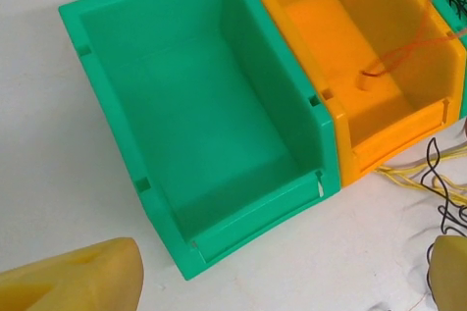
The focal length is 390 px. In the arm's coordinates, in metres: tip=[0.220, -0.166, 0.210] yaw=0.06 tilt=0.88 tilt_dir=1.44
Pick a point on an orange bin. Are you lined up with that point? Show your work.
Orange bin: at (344, 5)
Going straight down, the gripper lands at: (224, 271)
Gap right in the image ≈ 0.101 m
Gap up in the image ≈ 0.232 m
Image right, in the arm's axes = (cos(yaw), sin(yaw)) = (cos(0.06), sin(0.06)) = (0.998, 0.060)
Image up, in the arm's axes = (-sin(yaw), cos(yaw)) = (-0.060, 0.998)
Move = gap right × image right + gap up × image up = 0.101 × (0.998, 0.060) + 0.232 × (-0.060, 0.998) = (0.087, 0.238) m
Goal = tip + move = (0.220, -0.166) + (0.087, 0.238) = (0.307, 0.072) m
Distance to move = √(0.087² + 0.238²) = 0.253 m
Lined up (within 0.02 m)? 0.253 ≥ 0.02, so no
